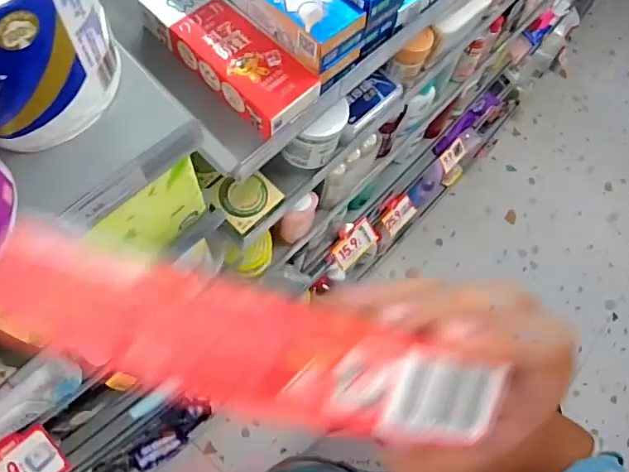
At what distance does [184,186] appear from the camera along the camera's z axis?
321 mm

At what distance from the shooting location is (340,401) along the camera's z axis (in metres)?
0.146

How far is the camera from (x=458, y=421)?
0.150 metres

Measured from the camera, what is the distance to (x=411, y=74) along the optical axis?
1.737 feet

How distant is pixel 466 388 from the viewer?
5.94 inches

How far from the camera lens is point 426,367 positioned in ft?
0.490

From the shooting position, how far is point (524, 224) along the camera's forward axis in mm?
1677

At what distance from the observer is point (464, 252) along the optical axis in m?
1.616

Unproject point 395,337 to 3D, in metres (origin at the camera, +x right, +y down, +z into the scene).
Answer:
(0.024, 0.031, 0.151)

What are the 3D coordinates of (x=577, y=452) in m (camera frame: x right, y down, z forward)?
(0.206, 0.181, 0.342)

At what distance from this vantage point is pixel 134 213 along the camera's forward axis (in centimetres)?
29.3
